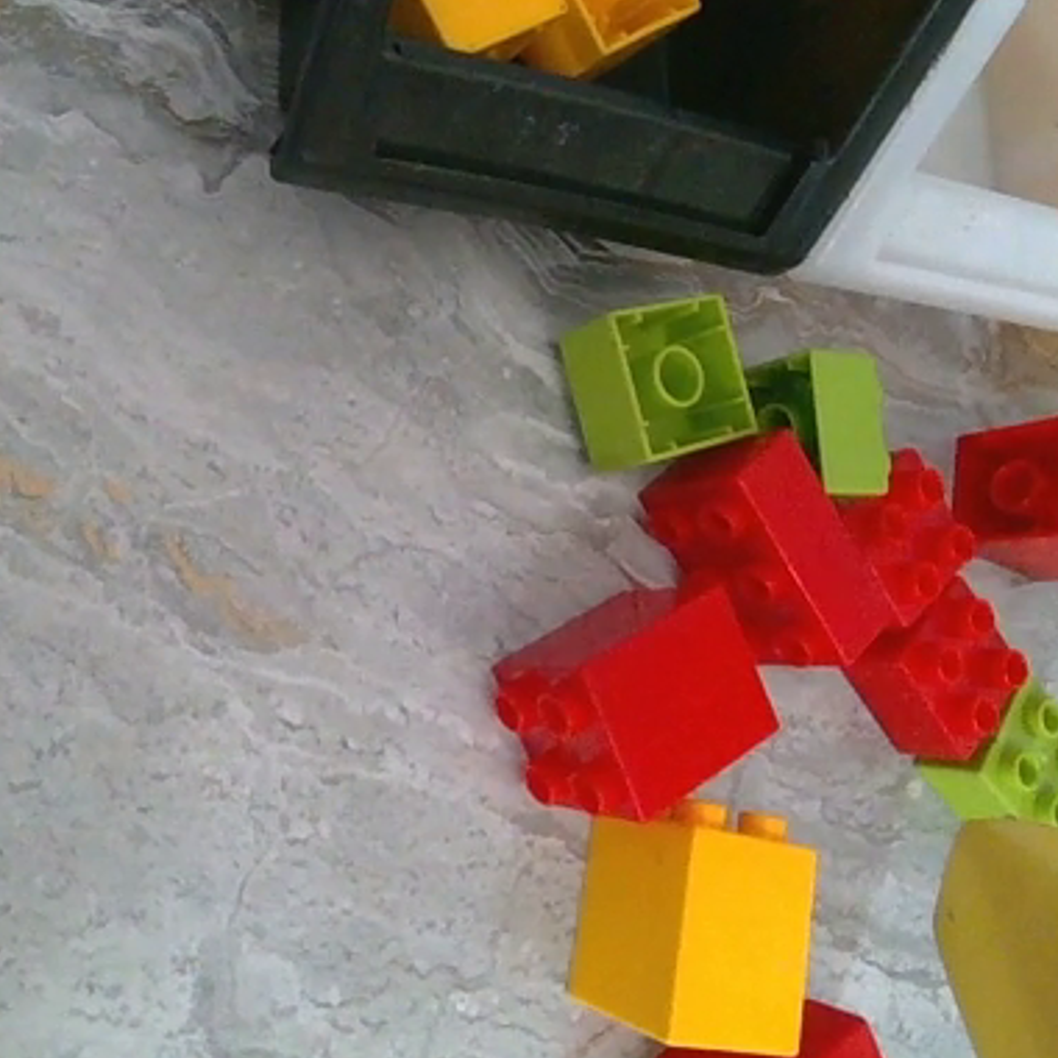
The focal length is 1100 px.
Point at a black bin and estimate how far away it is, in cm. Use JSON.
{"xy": [588, 137], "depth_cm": 20.4}
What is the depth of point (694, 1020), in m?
0.196
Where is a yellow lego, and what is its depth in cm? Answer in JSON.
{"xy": [691, 931], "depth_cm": 19.9}
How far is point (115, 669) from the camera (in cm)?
19.2
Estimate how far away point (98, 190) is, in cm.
20.3
